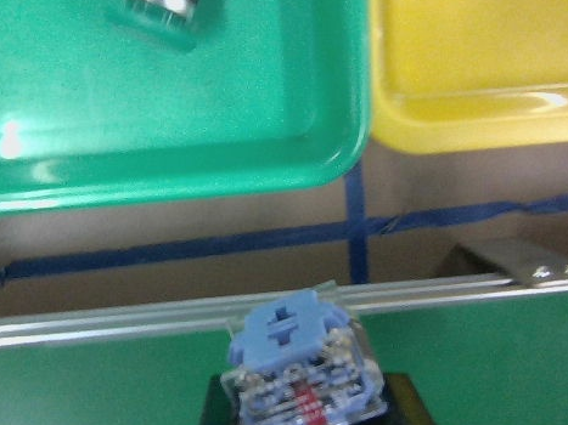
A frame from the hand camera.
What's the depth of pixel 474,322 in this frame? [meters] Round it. Pixel 474,322 sits about 0.24 m away.
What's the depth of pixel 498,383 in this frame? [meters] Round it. Pixel 498,383 sits about 0.25 m away.
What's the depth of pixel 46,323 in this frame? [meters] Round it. Pixel 46,323 sits about 0.23 m away.
